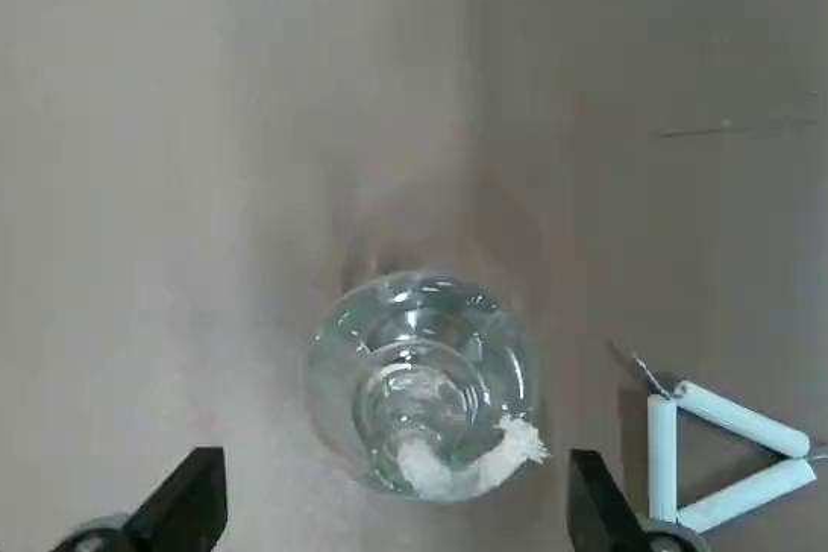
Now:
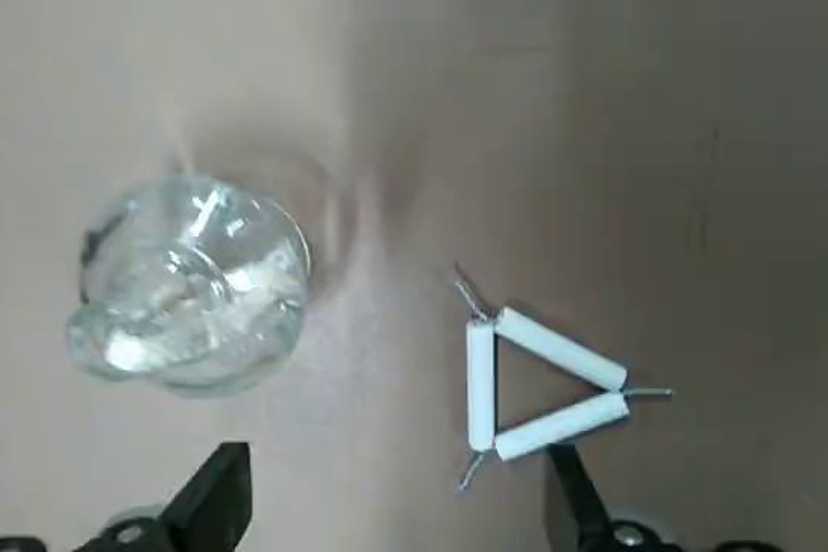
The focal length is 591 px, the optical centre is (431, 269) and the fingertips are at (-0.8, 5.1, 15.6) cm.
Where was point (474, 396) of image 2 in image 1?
[656, 470]
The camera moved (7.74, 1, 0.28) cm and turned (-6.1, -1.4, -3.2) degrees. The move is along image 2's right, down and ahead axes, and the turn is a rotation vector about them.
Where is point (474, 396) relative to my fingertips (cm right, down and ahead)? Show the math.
Match in image 1: (656, 470)
Lens distortion: small
Without the rotation = (656, 470) rotated by (6.1, 1.4, 3.2) degrees = (656, 416)
Shift in x = 656 − 474 = 182 px
Pixels from centre = 656 − 431 = 225 px
Depth = (focal length × move right − pixels from centre × move ahead) ÷ shift = (591 × 7.74 − 225 × 0.28) ÷ 182 = (4574.34 − 63) ÷ 182 = 4511.34 ÷ 182 = 24.8 cm
Right of the camera = (x − centre x) × depth ÷ focal length = (474 − 431) × 24.8 ÷ 591 = 1.8 cm
Down from the camera = (y − centre y) × depth ÷ focal length = (396 − 269) × 24.8 ÷ 591 = 5.3 cm
From the fingertips = (right, down, depth) − fingertips = (1.8, 5.3, 24.8) − (-0.8, 5.1, 15.6) = (2.6, 0.2, 9.2) cm
Would the fingertips close on that exact spot? no
